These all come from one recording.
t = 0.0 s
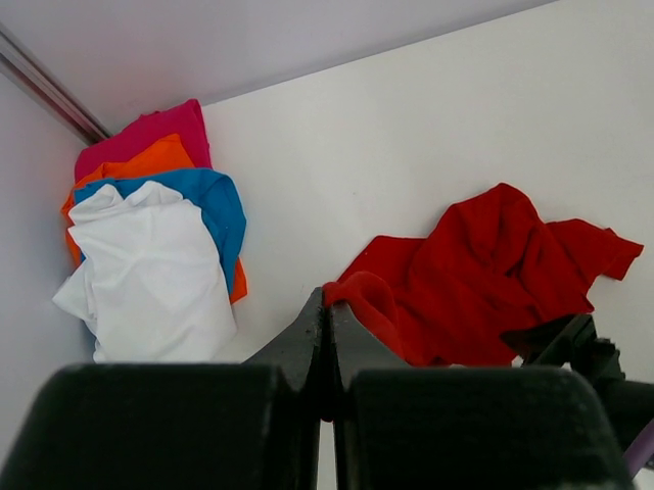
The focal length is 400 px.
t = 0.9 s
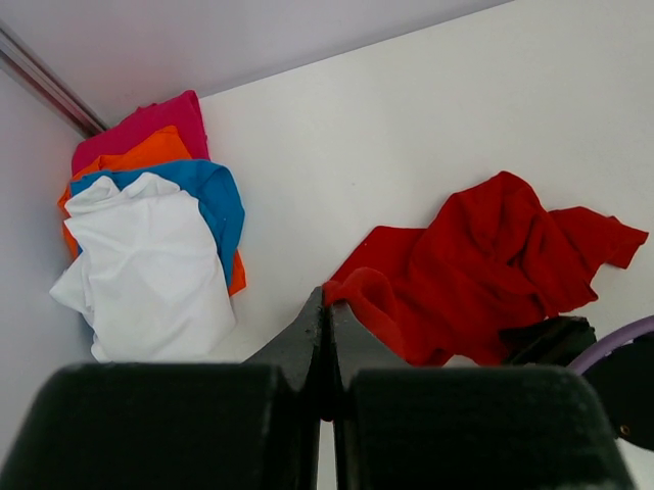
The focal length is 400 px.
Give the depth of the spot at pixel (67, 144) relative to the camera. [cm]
56.5
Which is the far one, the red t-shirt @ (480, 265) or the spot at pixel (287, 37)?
spot at pixel (287, 37)
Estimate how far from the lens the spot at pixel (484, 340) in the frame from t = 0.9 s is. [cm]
43.4
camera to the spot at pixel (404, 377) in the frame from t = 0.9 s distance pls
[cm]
3.4
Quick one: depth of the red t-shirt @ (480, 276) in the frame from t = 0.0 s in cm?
45.9
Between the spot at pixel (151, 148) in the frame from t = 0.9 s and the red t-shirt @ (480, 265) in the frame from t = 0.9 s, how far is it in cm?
45.4
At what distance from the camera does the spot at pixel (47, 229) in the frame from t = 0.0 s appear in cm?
47.3
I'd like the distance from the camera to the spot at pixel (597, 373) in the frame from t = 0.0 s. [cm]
29.6
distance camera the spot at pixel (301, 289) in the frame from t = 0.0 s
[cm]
51.4
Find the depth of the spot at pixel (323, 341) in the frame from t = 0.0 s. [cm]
9.9
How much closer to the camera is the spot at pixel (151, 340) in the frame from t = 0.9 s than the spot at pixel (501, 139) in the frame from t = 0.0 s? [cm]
11.0
